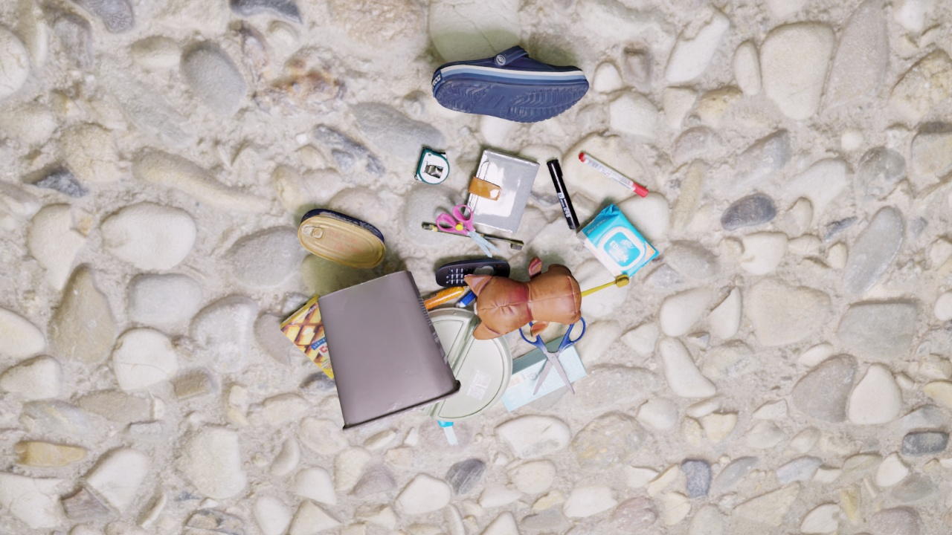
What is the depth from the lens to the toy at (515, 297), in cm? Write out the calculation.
Opposite edges: (475, 312), (579, 284)
Actual span across the line of sight ≈ 18.9 cm
Apparent span = sqrt((579 - 475)^2 + (312 - 284)^2) = 108 px
Focal length ≈ 680 px
Depth = focal length * actual span / apparent span = 680 * 18.9 / 108 = 119.0 cm
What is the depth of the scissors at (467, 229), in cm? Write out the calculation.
Opposite edges: (452, 207), (490, 257)
Actual span across the line of sight ≈ 10.8 cm
Apparent span = sqrt((490 - 452)^2 + (257 - 207)^2) = 63 px
Depth = focal length * actual span / apparent span = 680 * 10.8 / 63 = 116.6 cm
